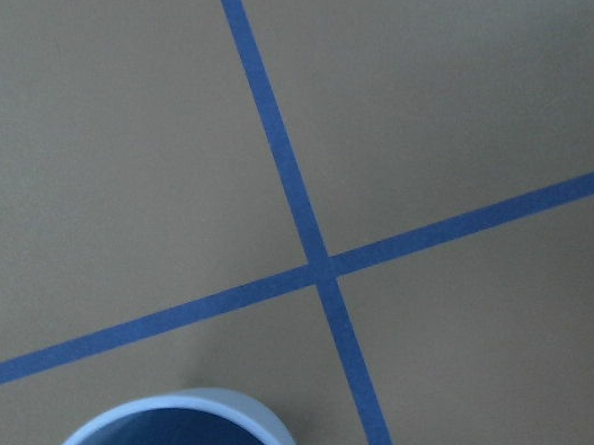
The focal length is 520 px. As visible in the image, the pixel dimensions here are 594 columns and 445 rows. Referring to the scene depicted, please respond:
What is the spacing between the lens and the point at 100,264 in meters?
0.247

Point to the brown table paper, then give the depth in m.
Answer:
[82,130], 0.260 m

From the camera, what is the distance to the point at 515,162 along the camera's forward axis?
25.1cm

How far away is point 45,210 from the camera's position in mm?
253

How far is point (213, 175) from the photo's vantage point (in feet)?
0.833

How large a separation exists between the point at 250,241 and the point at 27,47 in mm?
157

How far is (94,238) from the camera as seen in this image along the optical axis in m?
0.249

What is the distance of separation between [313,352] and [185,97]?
0.457ft

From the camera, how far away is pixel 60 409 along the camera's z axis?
0.235 meters

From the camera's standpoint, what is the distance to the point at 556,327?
237 mm

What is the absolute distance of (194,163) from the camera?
255 mm

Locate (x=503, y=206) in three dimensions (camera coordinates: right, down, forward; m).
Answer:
(0.095, -0.007, 0.247)

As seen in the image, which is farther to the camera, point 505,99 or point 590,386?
point 505,99

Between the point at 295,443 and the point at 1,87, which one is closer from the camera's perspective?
the point at 295,443

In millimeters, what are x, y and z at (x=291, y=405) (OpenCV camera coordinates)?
(-3, 82, 233)

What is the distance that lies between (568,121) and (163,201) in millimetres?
196

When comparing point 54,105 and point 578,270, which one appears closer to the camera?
point 578,270

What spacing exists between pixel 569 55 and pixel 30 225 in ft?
0.900
